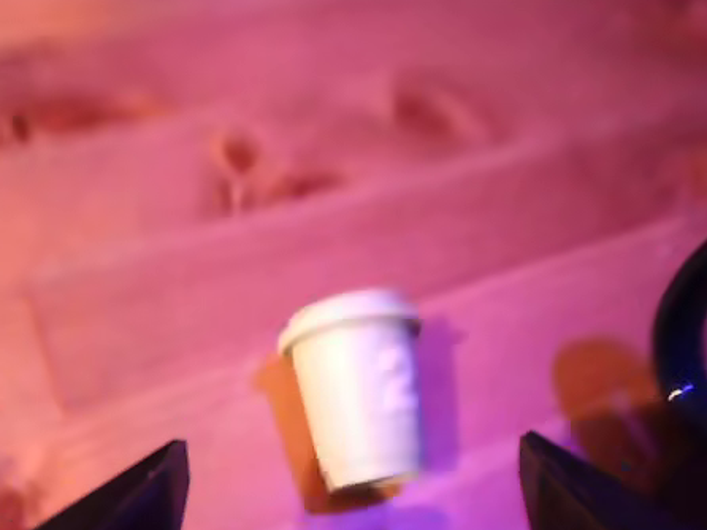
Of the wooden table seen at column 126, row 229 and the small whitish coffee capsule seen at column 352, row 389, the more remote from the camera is the wooden table.
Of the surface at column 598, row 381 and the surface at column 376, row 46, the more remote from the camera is the surface at column 376, row 46.
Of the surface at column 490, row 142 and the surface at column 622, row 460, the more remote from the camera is the surface at column 490, row 142.
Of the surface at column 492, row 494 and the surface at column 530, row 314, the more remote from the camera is the surface at column 530, row 314.
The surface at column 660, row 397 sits 20.8 centimetres from the camera.
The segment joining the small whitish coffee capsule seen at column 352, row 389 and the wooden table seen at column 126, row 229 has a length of 9.3 centimetres.
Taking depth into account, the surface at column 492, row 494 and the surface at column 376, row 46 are 17.2 centimetres apart.
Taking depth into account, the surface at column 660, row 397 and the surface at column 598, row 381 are 1.8 centimetres apart.
